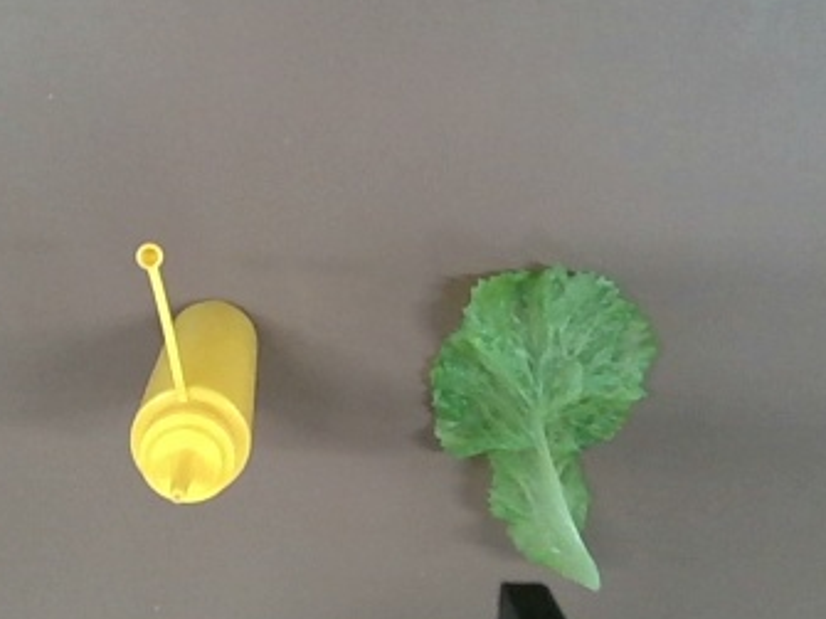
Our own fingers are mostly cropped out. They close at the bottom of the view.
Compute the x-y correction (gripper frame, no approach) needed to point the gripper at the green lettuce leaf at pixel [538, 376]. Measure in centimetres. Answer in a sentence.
The alignment correction needed for the green lettuce leaf at pixel [538, 376] in the end effector's frame is 14.4 cm to the right and 4.2 cm down.

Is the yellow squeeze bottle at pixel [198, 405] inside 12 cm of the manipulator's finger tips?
No

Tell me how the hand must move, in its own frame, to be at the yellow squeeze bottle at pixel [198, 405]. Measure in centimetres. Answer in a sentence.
The TCP reaches the yellow squeeze bottle at pixel [198, 405] after a tool-frame translation of 2.3 cm to the left, 2.3 cm down and 20.8 cm forward.

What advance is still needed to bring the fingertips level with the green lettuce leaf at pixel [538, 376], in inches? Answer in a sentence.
Moving straight along its axis, the tool tip reaches the level of the green lettuce leaf at pixel [538, 376] after 13.1 in.

